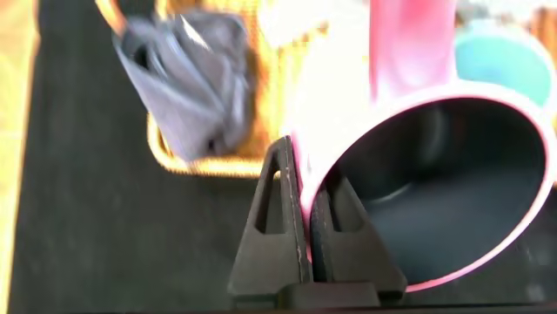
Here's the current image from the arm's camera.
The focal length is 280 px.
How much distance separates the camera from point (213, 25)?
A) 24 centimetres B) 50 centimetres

A)

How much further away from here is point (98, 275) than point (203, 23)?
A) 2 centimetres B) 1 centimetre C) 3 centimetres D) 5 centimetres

D)

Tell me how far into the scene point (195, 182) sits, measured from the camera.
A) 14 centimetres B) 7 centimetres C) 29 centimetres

C)

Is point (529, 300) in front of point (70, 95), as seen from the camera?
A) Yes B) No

A)

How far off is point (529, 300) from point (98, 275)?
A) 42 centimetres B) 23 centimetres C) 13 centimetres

A)

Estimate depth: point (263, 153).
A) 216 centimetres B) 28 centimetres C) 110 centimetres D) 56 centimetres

B)

